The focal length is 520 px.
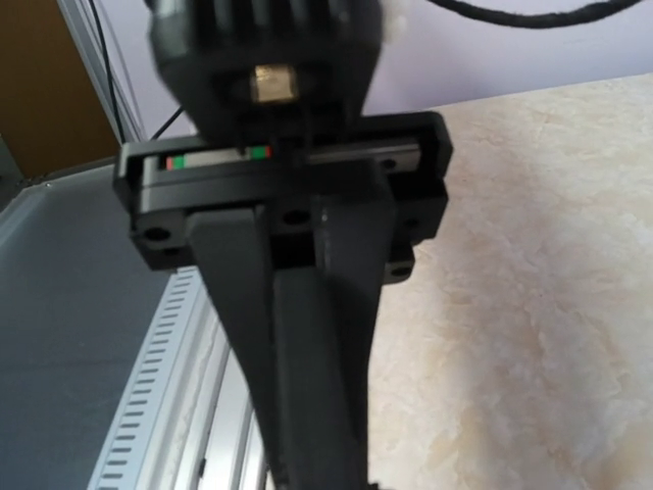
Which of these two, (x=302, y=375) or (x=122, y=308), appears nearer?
(x=302, y=375)

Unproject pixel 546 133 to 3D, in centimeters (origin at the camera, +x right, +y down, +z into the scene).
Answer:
(26.3, -13.1, 57.4)

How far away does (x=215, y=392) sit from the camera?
1.239ft

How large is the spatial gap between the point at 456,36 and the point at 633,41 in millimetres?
269

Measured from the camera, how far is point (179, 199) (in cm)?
13.5

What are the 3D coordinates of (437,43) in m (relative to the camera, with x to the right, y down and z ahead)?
(0.163, -0.284, 0.695)

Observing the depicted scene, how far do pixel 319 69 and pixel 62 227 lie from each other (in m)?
0.695

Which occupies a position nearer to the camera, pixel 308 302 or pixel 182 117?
pixel 308 302

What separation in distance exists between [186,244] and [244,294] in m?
0.032

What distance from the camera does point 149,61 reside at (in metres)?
0.726

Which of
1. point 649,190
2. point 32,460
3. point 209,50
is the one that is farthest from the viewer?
point 649,190

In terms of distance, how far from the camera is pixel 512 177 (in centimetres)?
51.5

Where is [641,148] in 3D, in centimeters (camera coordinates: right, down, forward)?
(34.4, -10.4, 50.2)

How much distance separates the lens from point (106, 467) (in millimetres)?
340

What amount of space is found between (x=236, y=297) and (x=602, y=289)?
13.13 inches

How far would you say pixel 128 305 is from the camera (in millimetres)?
493

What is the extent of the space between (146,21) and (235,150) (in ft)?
2.165

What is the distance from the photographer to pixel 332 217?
13.3 centimetres

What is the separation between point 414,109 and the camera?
0.783 metres

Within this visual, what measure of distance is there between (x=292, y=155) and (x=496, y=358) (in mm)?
259

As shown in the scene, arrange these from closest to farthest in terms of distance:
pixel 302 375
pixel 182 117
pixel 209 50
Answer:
pixel 209 50
pixel 302 375
pixel 182 117

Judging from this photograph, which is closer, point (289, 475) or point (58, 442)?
point (289, 475)

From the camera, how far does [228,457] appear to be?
1.080 feet
